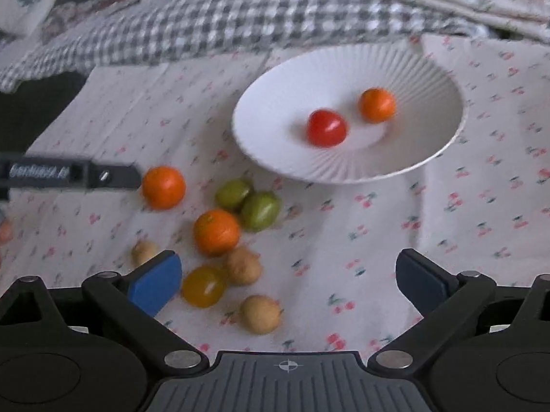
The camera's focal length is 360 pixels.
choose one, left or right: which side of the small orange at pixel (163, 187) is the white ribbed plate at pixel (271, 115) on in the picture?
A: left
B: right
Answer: B
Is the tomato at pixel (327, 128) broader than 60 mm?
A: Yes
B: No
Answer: B
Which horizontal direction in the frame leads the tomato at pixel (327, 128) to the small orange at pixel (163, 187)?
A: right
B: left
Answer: B
